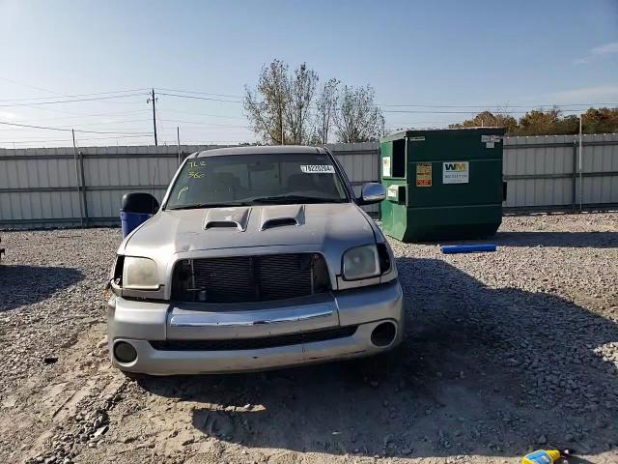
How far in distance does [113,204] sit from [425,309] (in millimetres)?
12743

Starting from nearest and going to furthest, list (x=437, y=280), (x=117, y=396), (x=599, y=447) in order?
1. (x=599, y=447)
2. (x=117, y=396)
3. (x=437, y=280)

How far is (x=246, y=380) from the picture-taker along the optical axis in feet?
11.7

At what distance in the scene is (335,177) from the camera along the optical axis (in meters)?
4.52

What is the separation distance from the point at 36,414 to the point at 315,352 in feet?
6.63

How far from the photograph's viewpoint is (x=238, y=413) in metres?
3.13

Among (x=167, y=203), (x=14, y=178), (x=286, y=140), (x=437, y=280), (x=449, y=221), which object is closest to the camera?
(x=167, y=203)

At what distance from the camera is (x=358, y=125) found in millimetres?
29688

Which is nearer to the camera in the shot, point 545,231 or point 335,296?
point 335,296

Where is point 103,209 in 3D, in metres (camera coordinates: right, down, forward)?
(-6.60, -0.73, 15.14)

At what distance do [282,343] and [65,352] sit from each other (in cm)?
261

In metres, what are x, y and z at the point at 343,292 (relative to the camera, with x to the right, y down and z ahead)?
(0.22, 0.39, 3.00)

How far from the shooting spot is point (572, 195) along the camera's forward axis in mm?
14742

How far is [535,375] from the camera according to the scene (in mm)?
3465

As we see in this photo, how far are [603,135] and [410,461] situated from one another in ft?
49.6

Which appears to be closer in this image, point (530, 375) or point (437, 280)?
point (530, 375)

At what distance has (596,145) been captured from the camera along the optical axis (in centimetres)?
1451

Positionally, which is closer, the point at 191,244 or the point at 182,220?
the point at 191,244

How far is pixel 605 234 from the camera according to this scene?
10141 mm

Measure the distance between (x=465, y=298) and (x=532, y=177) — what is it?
11.0 metres

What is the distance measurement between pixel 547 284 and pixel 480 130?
14.0 feet

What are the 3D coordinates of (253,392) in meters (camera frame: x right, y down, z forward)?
(-0.40, 1.16, 3.38)

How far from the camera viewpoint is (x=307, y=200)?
4152 millimetres
